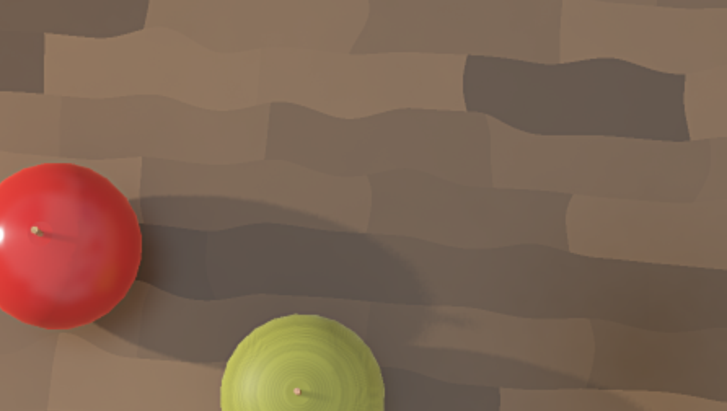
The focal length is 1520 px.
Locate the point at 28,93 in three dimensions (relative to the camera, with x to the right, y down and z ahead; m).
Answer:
(-0.148, -0.049, 0.670)

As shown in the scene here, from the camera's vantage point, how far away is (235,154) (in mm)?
664

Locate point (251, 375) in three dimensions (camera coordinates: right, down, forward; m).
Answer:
(-0.044, 0.067, 0.590)

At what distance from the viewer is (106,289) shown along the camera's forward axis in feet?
1.992

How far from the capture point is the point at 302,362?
58.7 centimetres

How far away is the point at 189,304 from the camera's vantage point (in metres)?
0.652

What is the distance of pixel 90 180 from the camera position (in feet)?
2.008

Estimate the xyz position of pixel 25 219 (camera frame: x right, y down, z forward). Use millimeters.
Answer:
(-133, 5, 596)

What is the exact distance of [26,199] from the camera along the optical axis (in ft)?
1.966

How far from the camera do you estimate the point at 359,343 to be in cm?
60.6

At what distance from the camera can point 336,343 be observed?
596mm

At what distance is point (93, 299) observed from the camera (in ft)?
1.986
